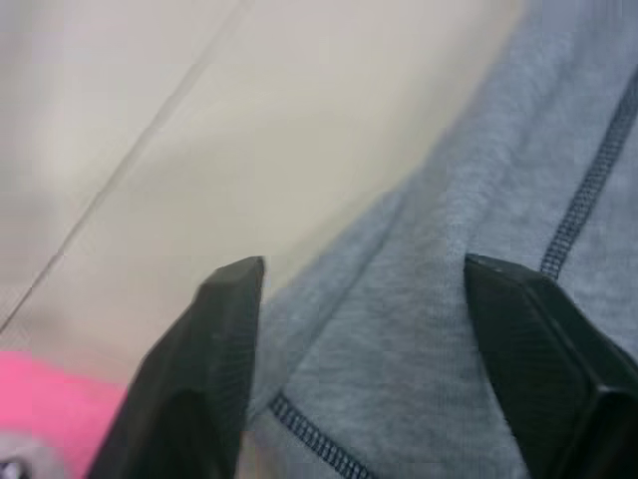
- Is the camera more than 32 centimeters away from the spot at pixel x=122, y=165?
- No.
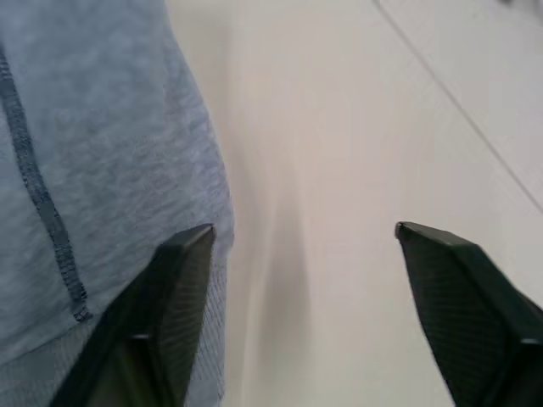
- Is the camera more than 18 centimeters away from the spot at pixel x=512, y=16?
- Yes.
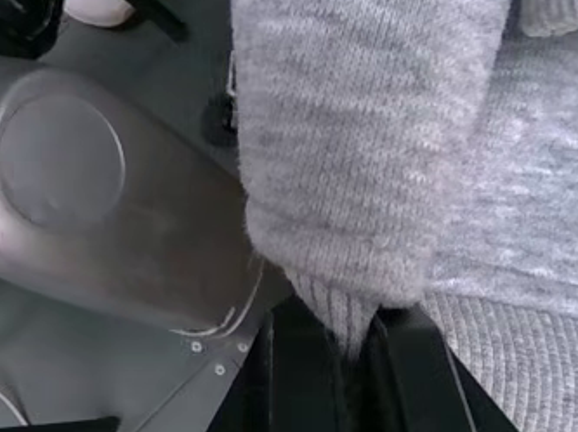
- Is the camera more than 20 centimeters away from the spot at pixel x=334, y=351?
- No.
